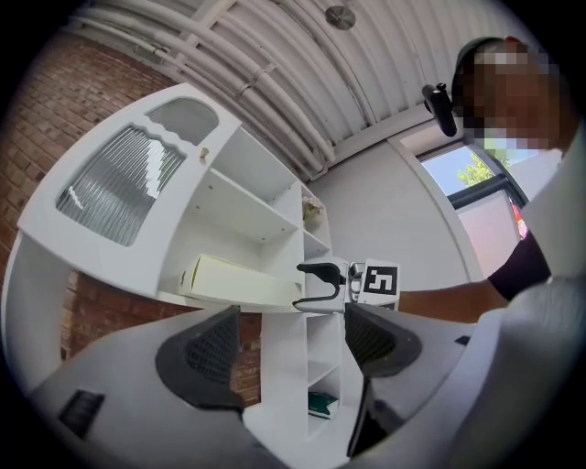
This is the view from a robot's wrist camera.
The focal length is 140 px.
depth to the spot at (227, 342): 6 centimetres
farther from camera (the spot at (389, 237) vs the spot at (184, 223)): the spot at (389, 237)
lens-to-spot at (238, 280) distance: 22 centimetres
